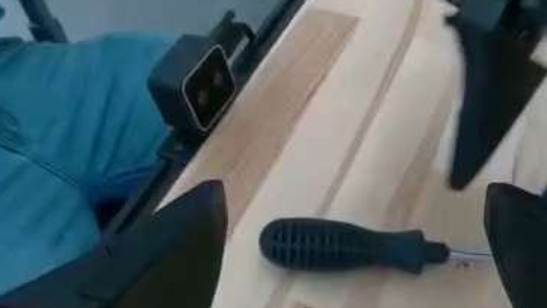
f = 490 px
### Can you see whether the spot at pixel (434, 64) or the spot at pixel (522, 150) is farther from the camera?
the spot at pixel (434, 64)

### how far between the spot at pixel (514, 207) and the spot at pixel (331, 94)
9.6 inches

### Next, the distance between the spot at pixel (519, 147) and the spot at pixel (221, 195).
9.3 inches

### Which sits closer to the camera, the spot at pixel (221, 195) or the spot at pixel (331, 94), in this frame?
the spot at pixel (221, 195)

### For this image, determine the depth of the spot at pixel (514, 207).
3.5 inches

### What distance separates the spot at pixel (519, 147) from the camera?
11.1 inches

